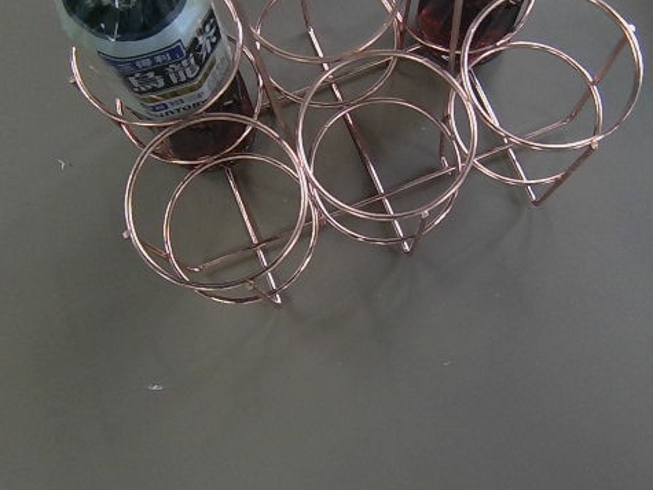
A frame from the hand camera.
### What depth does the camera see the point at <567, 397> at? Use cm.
~38.6 centimeters

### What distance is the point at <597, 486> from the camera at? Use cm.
~37.5 centimeters

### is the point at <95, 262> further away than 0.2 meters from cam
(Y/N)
Y

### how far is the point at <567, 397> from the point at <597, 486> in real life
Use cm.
~5.4 centimeters

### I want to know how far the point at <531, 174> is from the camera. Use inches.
~16.3 inches

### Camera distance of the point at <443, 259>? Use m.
~0.408 meters

